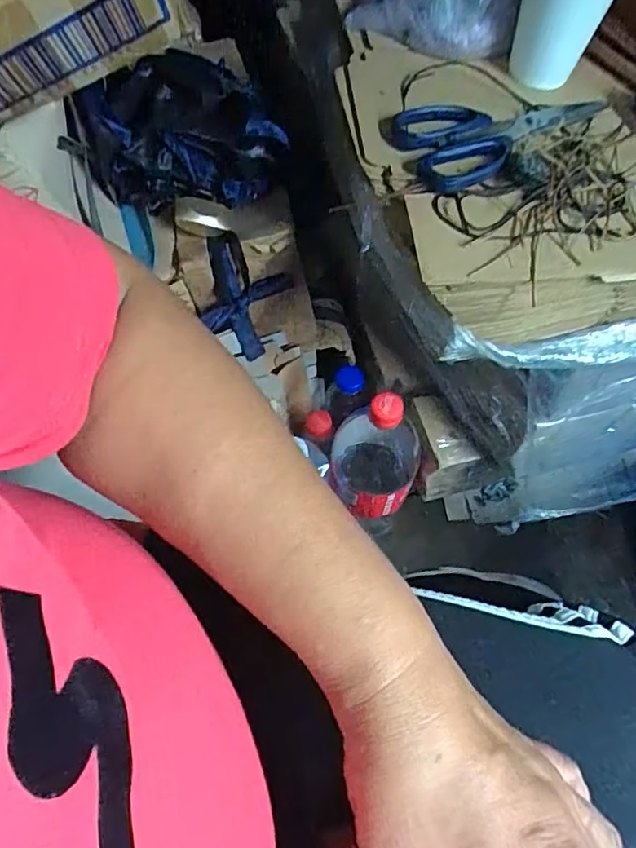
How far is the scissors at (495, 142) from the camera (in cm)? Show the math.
Opposite edges: (392, 117), (598, 113)
Physical size across the view: about 15.6 cm
Apparent size = sqrt((598 - 392)^2 + (117 - 113)^2) = 206 px
Focal length: about 570 px
Depth = focal length * physical size / apparent size = 570 * 15.6 / 206 = 43.2 cm
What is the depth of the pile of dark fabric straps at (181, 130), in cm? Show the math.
Opposite edges: (84, 136), (288, 138)
Physical size across the view: about 17.7 cm
Apparent size = sqrt((288 - 84)^2 + (138 - 136)^2) = 204 px
Depth = focal length * physical size / apparent size = 570 * 17.7 / 204 = 49.5 cm
